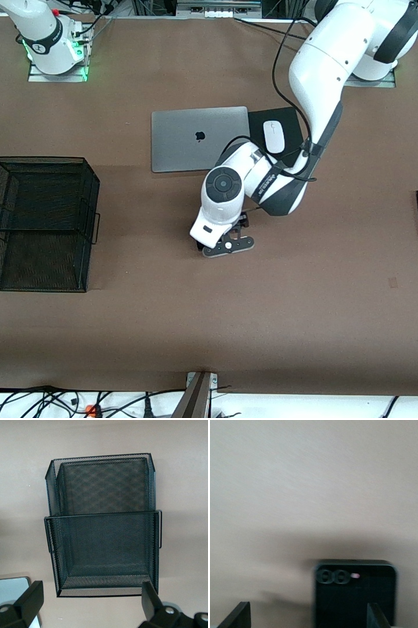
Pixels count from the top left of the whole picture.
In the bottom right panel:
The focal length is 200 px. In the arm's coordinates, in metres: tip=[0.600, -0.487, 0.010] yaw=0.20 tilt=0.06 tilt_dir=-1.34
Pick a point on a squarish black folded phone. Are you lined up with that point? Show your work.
Squarish black folded phone: pixel (348, 609)
Spot straight below the gripper: (310, 599)
Gap right in the image ≈ 0.031 m
Gap up in the image ≈ 0.002 m
Image right, in the arm's axes = (cos(yaw), sin(yaw)) = (cos(0.20), sin(0.20)) = (0.980, 0.199)
Image up, in the arm's axes = (-sin(yaw), cos(yaw)) = (-0.199, 0.980)
Move = gap right × image right + gap up × image up = 0.031 × (0.980, 0.199) + 0.002 × (-0.199, 0.980) = (0.030, 0.008) m
Target = tip + move = (0.600, -0.487) + (0.030, 0.008) = (0.630, -0.479) m
Length of the move = √(0.030² + 0.008²) = 0.031 m
Lined up (within 0.02 m)? 0.031 ≥ 0.02, so no
